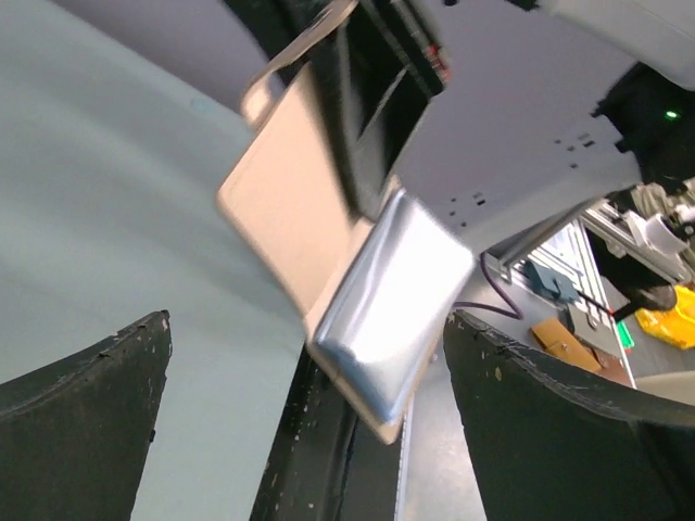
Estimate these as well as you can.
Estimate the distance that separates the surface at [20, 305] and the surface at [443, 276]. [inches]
Around 14.5 in, point to point.

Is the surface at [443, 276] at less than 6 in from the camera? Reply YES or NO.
NO

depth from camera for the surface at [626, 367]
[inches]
Approximately 33.9 in.

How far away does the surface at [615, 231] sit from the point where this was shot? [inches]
49.9 in.

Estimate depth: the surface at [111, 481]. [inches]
Estimated at 4.0 in.

